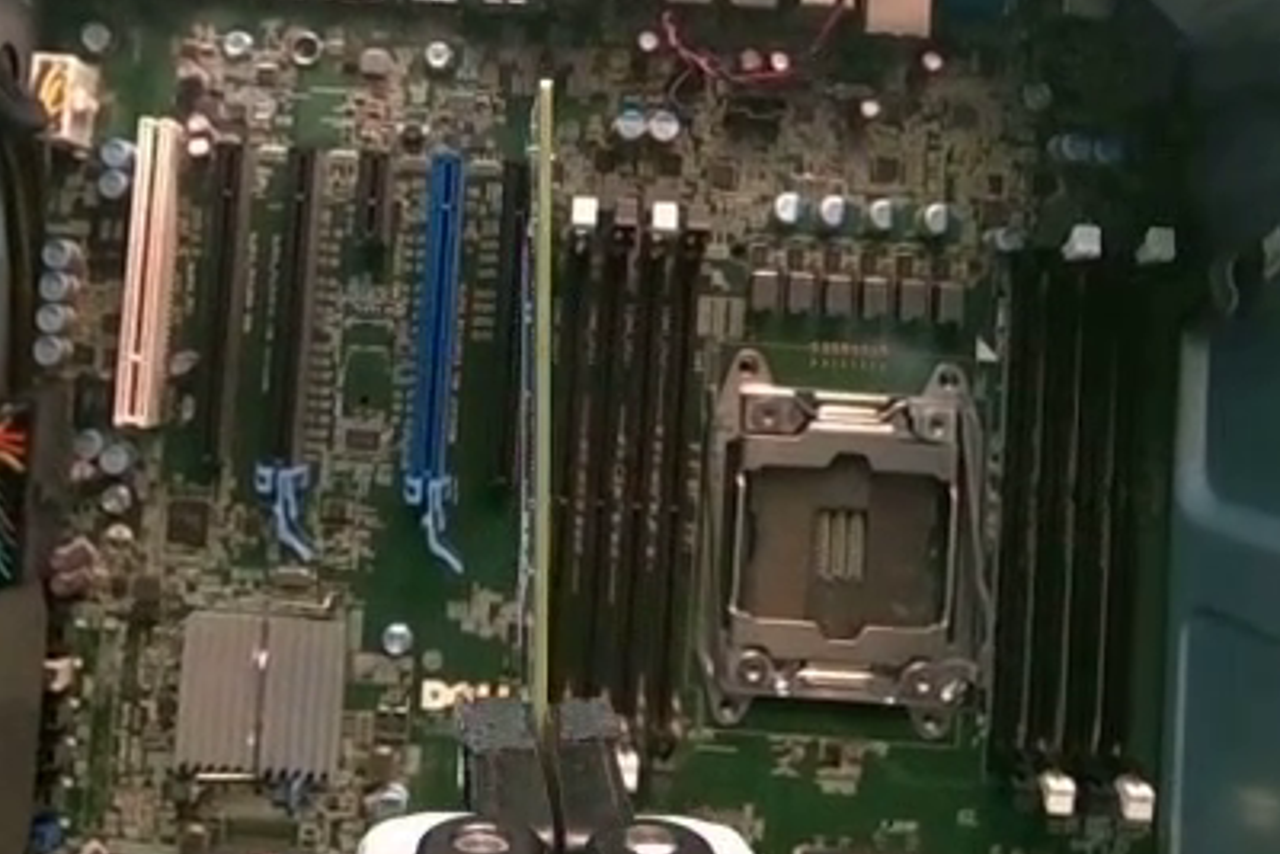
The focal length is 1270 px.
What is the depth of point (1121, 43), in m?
0.357
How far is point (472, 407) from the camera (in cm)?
35.5
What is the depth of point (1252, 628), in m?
0.309
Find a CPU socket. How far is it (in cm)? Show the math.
Pixel: (843, 554)
Opposite edges: (835, 699), (854, 396)
Span in pixels = sqrt((854 - 835)^2 + (699 - 396)^2) = 304 px
Physical span ≈ 8.3 cm
Distance from the camera = focal length * physical span / span in pixels = 1270 * 8.3 / 304 = 34.7 cm
